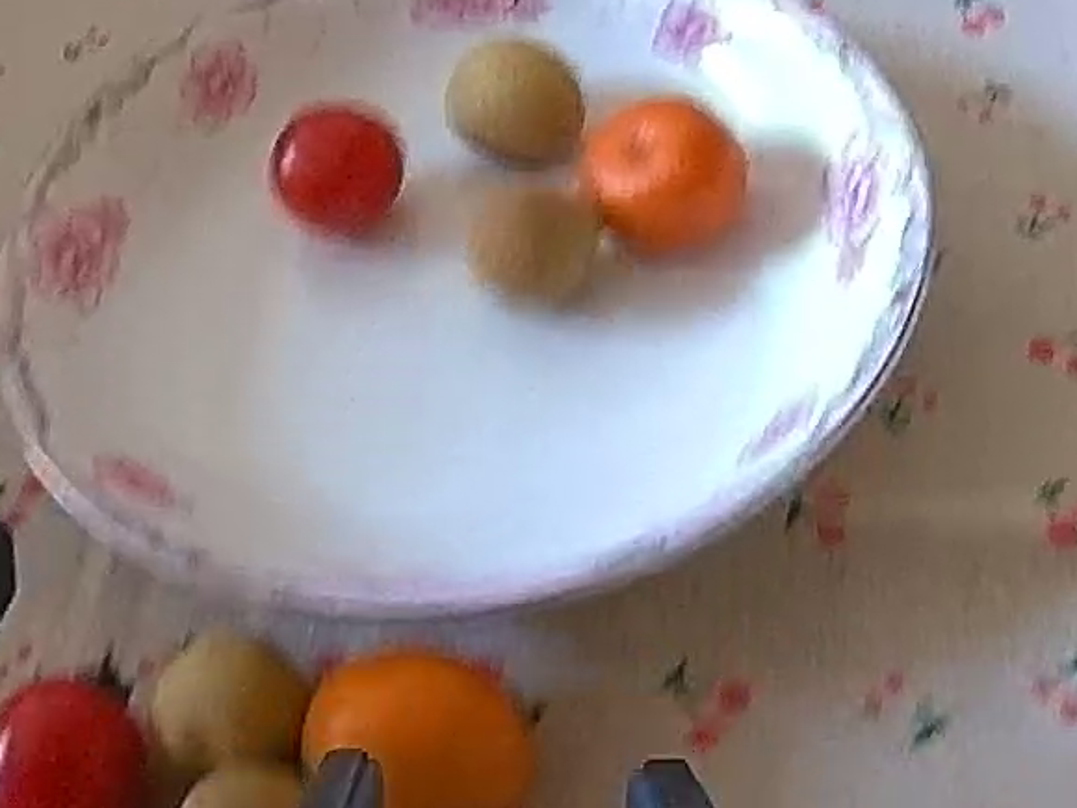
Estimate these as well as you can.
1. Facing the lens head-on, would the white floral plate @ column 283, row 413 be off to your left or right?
right
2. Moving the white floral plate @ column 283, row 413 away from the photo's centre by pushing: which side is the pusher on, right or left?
right
